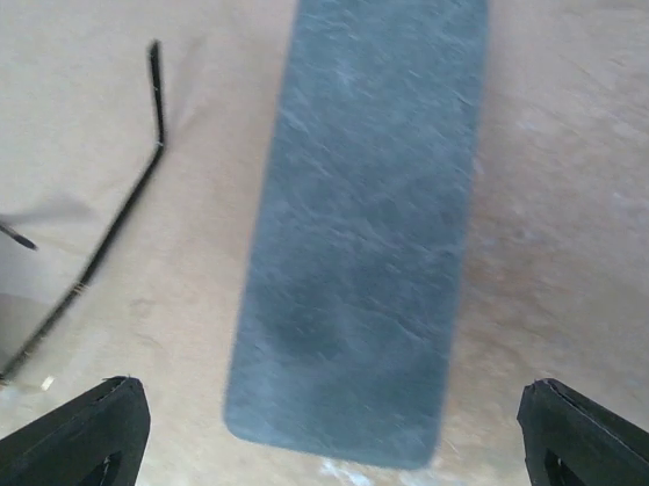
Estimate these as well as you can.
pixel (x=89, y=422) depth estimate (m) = 0.074
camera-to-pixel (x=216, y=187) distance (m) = 0.184
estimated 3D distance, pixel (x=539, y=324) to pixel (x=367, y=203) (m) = 0.080
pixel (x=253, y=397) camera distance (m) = 0.136
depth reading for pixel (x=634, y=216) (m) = 0.166
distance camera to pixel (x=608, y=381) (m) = 0.158
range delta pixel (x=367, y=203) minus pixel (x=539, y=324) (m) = -0.022
